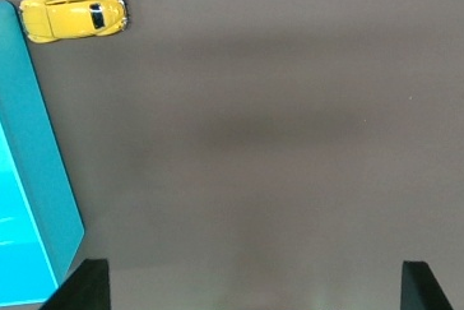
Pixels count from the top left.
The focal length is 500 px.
**Q: in the gripper's own frame, how should the end effector translate to align with the yellow beetle car? Tell me briefly.**
Just 19.9 cm left and 10.4 cm up.

**What's the approach distance from the fingertips to the yellow beetle car? Tell me briefly.**
Approximately 35.1 cm.

